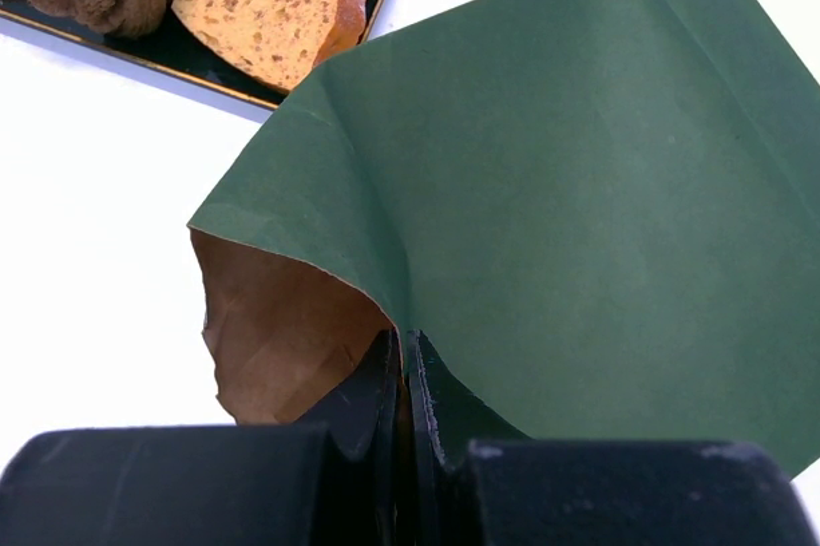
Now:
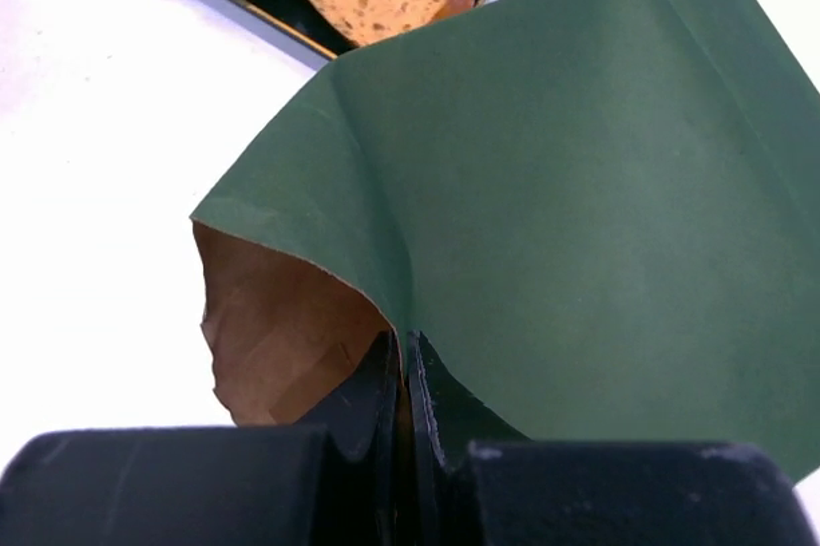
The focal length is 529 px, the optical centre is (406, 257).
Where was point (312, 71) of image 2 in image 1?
[227, 113]
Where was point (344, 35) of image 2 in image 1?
[246, 73]
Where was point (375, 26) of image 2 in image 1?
[273, 57]
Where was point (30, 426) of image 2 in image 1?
hidden
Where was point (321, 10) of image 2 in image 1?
[220, 52]
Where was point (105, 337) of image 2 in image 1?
[72, 416]
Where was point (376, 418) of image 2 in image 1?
on the gripper
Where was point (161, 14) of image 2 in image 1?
[68, 89]
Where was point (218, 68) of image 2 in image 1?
[134, 130]
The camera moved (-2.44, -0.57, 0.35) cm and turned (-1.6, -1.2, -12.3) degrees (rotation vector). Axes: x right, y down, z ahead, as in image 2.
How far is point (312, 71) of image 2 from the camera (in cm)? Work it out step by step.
Match in image 1: (227, 113)
Lens distortion: small
Corrected for the turn = (227, 113) rotated by (1.6, 1.2, 12.3) degrees = (274, 64)
Disparity in x = 274 - 312 = -38 px
Pixels from centre = 274 - 406 = -132 px
Depth = (focal length × move right - pixels from centre × move ahead) / disparity = (529 × (-2.44) - (-132) × 0.35) / (-38) = (-1290.76 - (-46.2)) / (-38) = -1244.56 / (-38) = 32.8 cm
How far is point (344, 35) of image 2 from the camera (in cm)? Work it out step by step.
Match in image 1: (246, 73)
Lens distortion: small
Corrected for the turn = (246, 73) rotated by (1.6, 1.2, 12.3) degrees = (301, 28)
Disparity in x = 301 - 344 = -43 px
Pixels from centre = 301 - 406 = -105 px
Depth = (focal length × move right - pixels from centre × move ahead) / disparity = (529 × (-2.44) - (-105) × 0.35) / (-43) = (-1290.76 - (-36.75)) / (-43) = -1254.01 / (-43) = 29.2 cm
